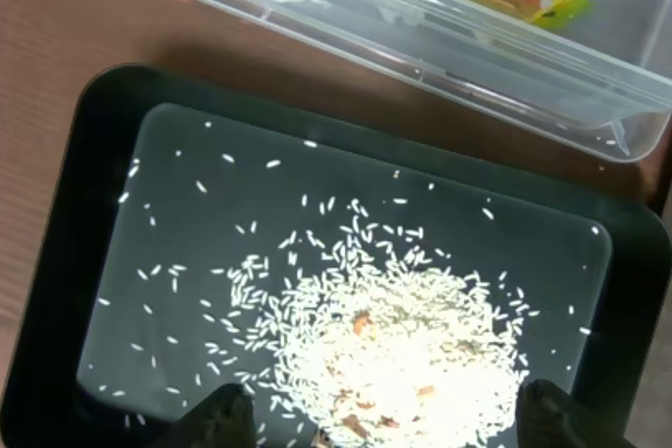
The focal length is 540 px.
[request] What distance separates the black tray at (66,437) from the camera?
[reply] ~26.1 centimetres
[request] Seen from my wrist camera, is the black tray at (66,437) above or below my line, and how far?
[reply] 13.9 centimetres down
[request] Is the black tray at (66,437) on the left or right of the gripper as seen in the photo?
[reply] left
